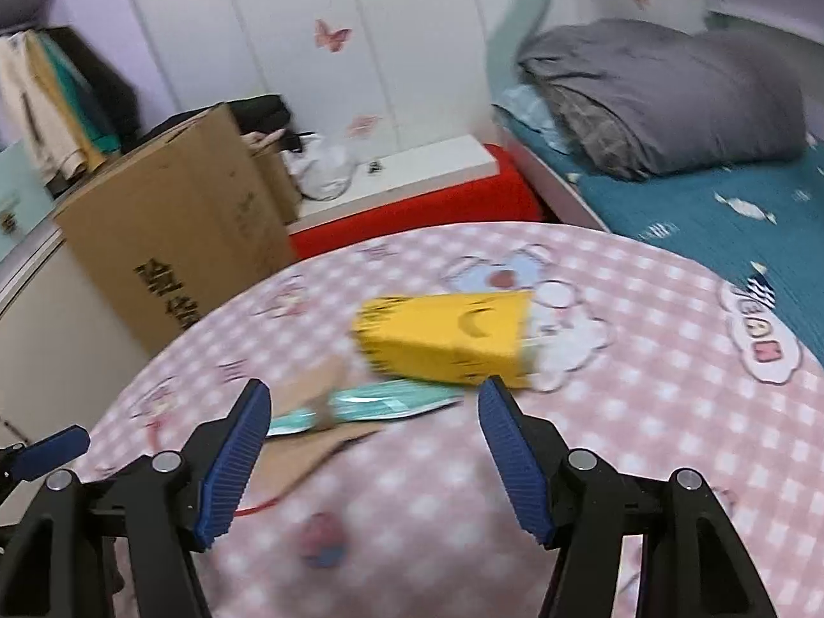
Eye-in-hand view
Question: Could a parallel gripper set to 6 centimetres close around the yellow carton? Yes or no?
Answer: yes

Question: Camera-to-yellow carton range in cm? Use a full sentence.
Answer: From the viewpoint of this photo, the yellow carton is 18.0 centimetres away.

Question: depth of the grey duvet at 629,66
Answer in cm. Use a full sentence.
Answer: Relative to the camera, the grey duvet sits at a depth of 72.3 centimetres.

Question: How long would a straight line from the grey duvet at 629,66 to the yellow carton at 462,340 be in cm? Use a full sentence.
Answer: From the grey duvet at 629,66 to the yellow carton at 462,340 it is 98.6 centimetres.

